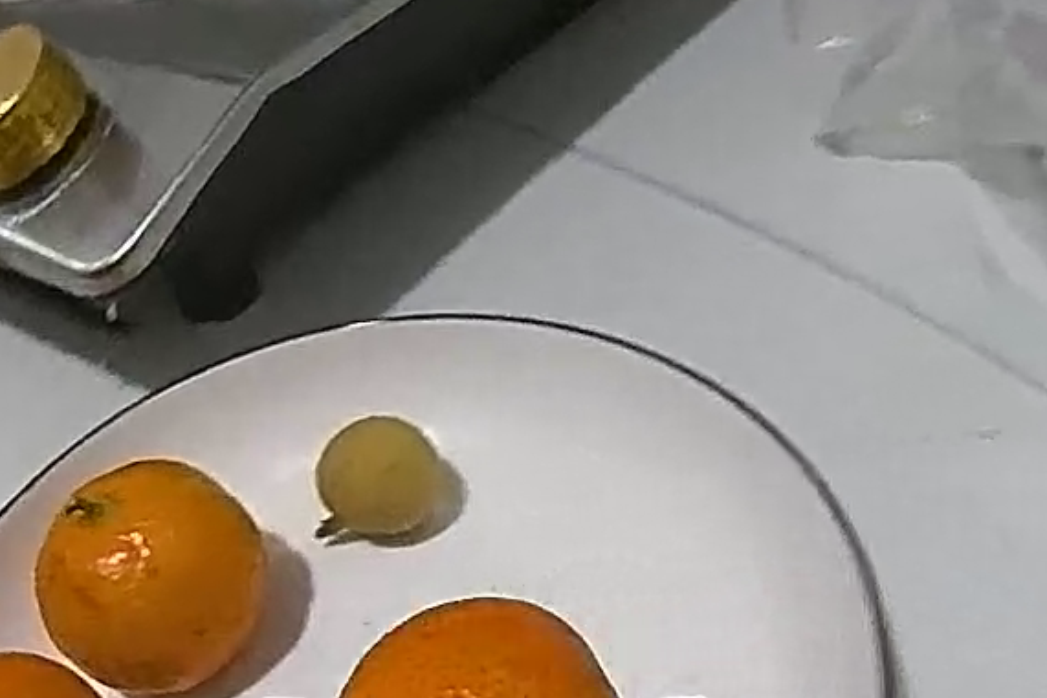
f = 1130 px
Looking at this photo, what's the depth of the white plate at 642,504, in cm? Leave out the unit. 21.5
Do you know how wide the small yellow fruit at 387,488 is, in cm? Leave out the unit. 2.7
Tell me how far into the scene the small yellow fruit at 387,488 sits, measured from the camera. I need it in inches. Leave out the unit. 8.6
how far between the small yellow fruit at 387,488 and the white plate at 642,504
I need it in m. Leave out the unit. 0.049
